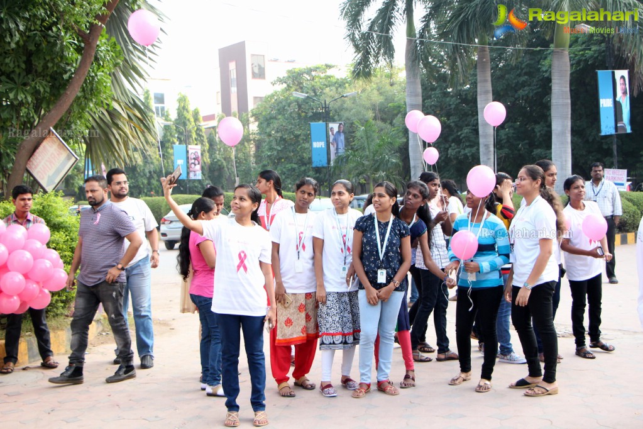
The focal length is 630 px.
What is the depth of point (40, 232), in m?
5.47
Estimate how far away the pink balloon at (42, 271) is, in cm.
518.0
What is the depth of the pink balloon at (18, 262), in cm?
502.3
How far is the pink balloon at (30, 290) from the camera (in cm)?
517.6
